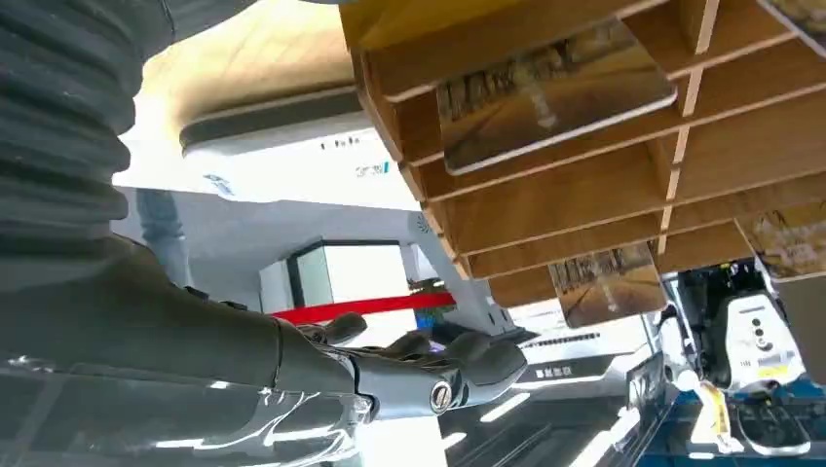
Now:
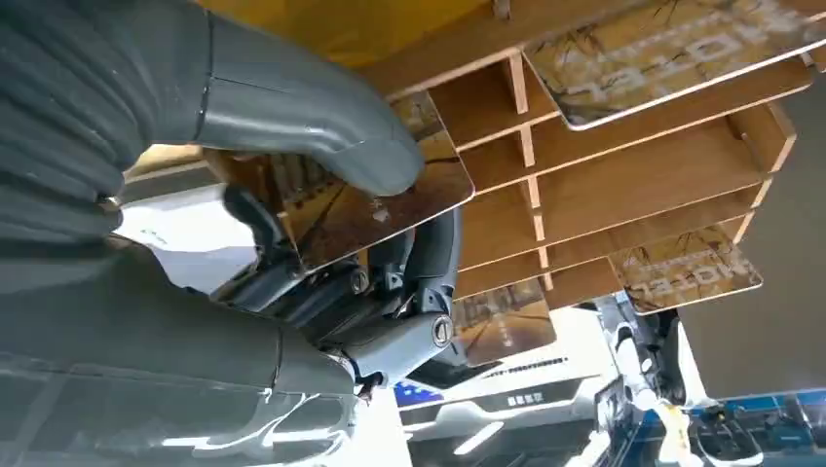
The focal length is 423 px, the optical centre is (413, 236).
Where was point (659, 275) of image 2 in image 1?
[799, 241]
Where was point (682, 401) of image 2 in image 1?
[726, 384]
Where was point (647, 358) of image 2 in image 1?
[690, 338]
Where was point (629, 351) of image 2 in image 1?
[672, 330]
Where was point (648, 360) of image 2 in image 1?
[691, 340]
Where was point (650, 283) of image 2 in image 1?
[787, 248]
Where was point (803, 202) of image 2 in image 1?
out of view
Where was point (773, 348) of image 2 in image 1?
out of view
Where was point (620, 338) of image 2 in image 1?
[664, 316]
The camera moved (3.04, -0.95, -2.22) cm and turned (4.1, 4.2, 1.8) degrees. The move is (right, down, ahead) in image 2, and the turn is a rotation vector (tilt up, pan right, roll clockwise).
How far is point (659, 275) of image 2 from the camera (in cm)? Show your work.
Match in image 1: (799, 241)
Lens distortion: small
Without the rotation = (799, 241) rotated by (-4.1, -4.2, -1.8) degrees = (747, 259)
Shift in x = 747 - 659 = 88 px
Pixels from centre = 747 - 413 = 334 px
Depth = (focal length × move right - pixels from centre × move ahead) / shift = (423 × 3.04 - 334 × (-2.22)) / 88 = (1285.92 - (-741.48)) / 88 = 2027.4 / 88 = 23.0 cm
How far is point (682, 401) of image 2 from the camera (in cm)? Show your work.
Match in image 1: (726, 384)
Lens distortion: small
Without the rotation = (726, 384) rotated by (-4.1, -4.2, -1.8) degrees = (693, 401)
Shift in x = 693 - 682 = 11 px
Pixels from centre = 693 - 413 = 280 px
Depth = (focal length × move right - pixels from centre × move ahead) / shift = (423 × 3.04 - 280 × (-2.22)) / 11 = (1285.92 - (-621.6)) / 11 = 1907.52 / 11 = 173.4 cm
